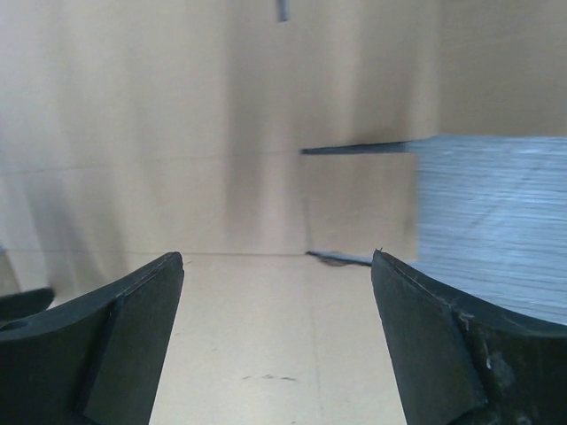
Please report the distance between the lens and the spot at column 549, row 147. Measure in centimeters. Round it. 15 centimeters
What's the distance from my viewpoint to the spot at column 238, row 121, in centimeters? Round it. 19 centimeters
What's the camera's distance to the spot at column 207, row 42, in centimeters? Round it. 18 centimeters
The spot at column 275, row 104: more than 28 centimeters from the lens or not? no
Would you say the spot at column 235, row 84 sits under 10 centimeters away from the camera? no
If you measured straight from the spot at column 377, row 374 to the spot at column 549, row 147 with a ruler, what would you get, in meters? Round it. 0.16 meters
